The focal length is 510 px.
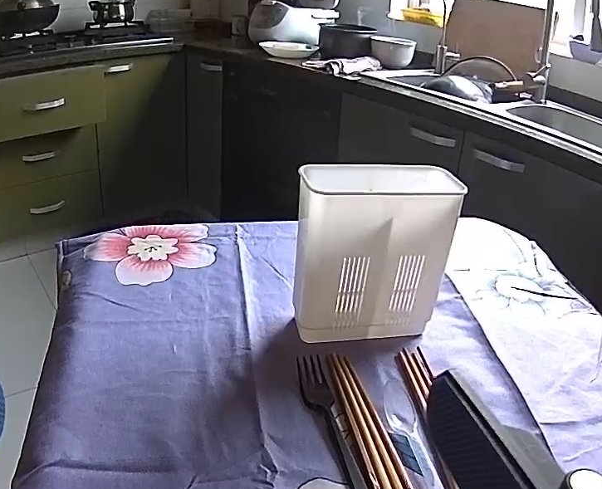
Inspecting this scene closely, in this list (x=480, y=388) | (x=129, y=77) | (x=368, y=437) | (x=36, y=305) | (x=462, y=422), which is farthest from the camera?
(x=129, y=77)

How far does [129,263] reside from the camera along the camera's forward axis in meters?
0.590

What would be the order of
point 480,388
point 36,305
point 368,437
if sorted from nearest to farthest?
1. point 368,437
2. point 480,388
3. point 36,305

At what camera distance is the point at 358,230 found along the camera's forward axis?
435 mm

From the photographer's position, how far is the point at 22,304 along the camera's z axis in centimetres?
162.6

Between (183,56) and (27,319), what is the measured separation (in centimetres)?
120.7

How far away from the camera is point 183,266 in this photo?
1.957ft

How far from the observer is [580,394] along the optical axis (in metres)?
0.445

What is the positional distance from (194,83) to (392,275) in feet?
5.688

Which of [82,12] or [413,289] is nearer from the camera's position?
[413,289]

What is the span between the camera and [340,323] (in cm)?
48.6

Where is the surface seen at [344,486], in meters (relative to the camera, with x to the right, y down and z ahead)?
(0.037, 0.178, 0.348)

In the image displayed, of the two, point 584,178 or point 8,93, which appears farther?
point 8,93

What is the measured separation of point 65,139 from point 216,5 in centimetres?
119.2

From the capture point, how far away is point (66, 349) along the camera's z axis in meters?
0.444

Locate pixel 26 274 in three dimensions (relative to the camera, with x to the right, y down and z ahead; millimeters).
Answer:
(-1059, 122, 1783)

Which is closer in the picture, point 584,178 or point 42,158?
point 584,178

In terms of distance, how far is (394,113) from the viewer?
1.268 m

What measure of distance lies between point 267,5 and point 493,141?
1103 mm

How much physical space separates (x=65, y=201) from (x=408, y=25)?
1.528m

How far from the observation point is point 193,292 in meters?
0.551

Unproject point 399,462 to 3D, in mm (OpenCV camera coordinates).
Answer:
(82, 168, 370)

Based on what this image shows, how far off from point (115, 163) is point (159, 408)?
1.768 m
